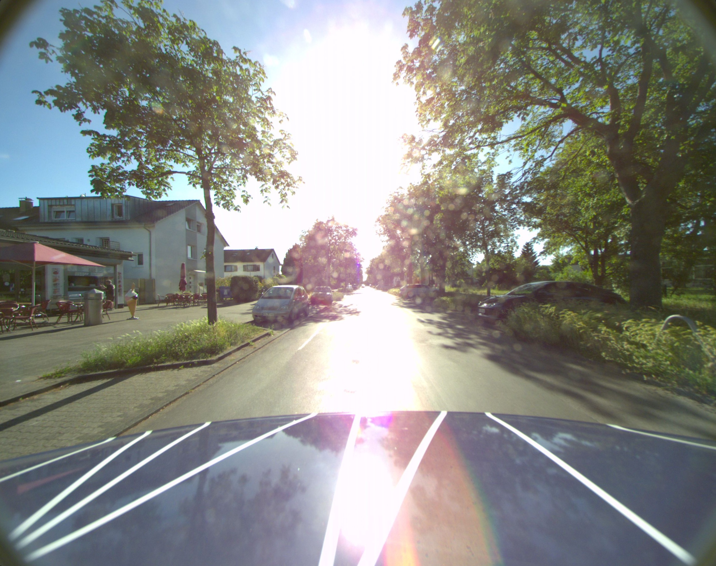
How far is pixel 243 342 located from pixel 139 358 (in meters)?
2.28

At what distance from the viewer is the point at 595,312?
6397 millimetres

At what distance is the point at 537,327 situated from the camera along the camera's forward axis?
6.62 m

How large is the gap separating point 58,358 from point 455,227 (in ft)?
57.1

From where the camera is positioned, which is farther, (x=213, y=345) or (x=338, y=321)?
(x=338, y=321)

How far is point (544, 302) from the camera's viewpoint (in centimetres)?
860

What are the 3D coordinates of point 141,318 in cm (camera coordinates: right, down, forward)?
(-1024, 154, 1180)

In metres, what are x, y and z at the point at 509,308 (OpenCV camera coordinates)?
(5.18, 0.78, 8.65)

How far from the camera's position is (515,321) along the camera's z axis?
7120 mm

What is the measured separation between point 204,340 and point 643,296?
447 inches

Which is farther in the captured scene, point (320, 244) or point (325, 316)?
point (320, 244)

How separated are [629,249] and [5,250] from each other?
22200 millimetres

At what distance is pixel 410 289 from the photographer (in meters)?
28.5

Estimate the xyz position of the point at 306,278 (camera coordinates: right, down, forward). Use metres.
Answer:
(-9.55, -1.40, 45.62)

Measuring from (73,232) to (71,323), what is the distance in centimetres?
1682

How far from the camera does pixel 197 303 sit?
1732 centimetres

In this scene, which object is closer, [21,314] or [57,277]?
[21,314]

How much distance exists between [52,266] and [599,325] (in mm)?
18419

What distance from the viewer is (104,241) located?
2138cm

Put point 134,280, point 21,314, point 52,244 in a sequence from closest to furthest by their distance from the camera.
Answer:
point 21,314, point 52,244, point 134,280

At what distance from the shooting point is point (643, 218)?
21.1 feet

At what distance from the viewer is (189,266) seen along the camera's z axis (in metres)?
24.1

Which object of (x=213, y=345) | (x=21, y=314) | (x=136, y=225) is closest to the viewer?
(x=213, y=345)
